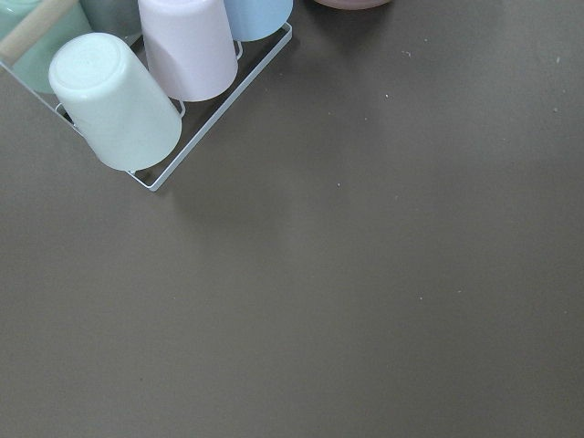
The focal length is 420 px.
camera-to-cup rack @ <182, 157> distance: 43.1 centimetres.
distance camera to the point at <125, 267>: 41.6 centimetres.
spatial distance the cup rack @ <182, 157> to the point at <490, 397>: 38.0 centimetres.
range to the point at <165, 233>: 42.3 centimetres.
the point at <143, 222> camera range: 42.4 centimetres.
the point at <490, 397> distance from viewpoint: 40.1 centimetres.
